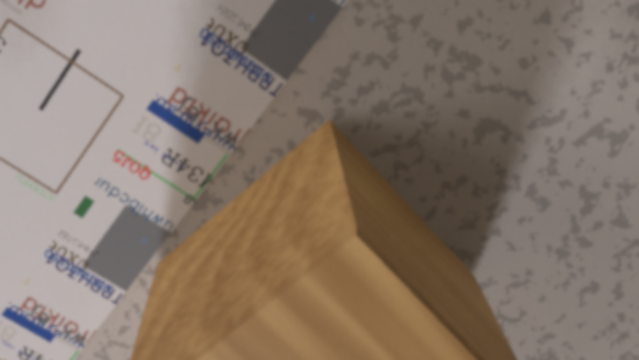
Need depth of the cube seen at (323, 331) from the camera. Maybe 0.100 m.
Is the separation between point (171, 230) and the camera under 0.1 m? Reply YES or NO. NO
